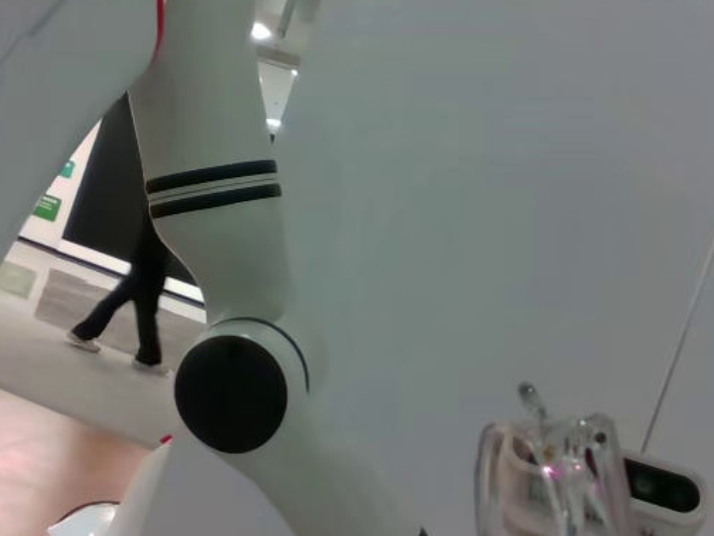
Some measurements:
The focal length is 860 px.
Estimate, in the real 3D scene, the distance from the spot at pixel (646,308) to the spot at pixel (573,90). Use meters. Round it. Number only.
0.19
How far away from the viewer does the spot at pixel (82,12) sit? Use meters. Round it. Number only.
0.30
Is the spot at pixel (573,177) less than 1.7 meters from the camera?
Yes.
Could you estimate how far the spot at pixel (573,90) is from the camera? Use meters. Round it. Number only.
0.74
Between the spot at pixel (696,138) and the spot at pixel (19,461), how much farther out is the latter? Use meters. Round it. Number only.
1.99
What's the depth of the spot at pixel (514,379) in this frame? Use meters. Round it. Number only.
0.72
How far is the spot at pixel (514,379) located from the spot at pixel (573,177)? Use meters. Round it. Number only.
0.18
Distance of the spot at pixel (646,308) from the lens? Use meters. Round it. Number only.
0.71
